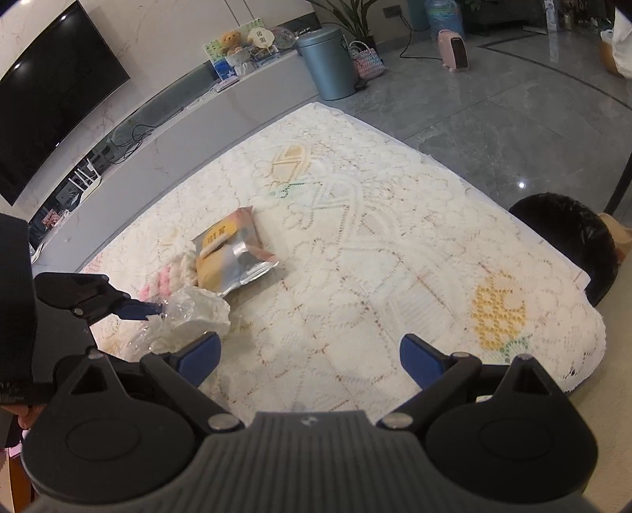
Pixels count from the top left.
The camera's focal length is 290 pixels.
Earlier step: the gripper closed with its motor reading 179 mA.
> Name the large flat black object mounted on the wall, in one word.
Television
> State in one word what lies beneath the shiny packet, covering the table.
Tablecloth
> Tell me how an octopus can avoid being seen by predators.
It can change its skin colour and texture to blend in with its surroundings.
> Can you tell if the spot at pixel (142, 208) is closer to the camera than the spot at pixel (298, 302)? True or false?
false
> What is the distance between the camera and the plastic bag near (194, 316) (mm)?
In camera coordinates, the plastic bag near (194, 316) has a depth of 216 mm.
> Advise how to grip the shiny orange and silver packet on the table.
Pinch it gently so the packet doesn't burst and its contents aren't crushed.
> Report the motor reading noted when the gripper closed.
179 mA
